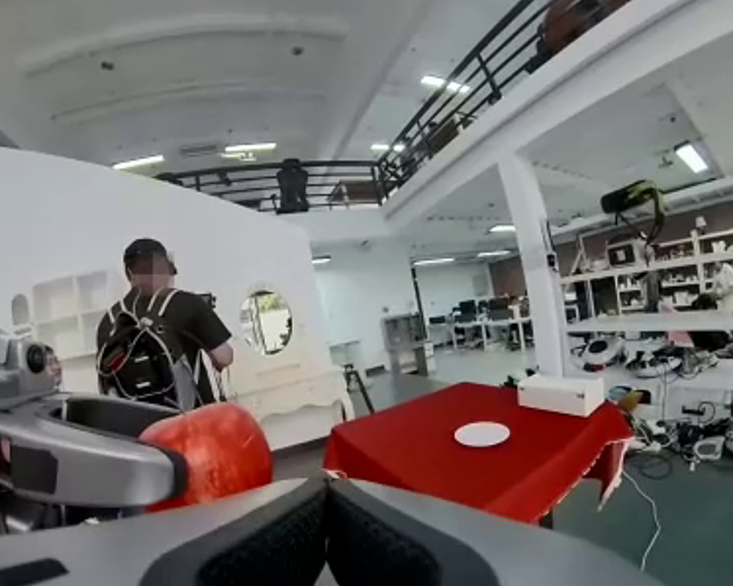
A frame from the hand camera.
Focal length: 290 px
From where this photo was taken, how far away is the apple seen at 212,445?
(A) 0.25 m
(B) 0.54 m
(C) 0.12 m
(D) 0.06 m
(C)
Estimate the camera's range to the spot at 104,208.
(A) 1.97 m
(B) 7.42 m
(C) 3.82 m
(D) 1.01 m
(A)
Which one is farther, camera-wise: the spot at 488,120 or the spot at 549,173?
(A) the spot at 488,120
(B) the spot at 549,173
(B)
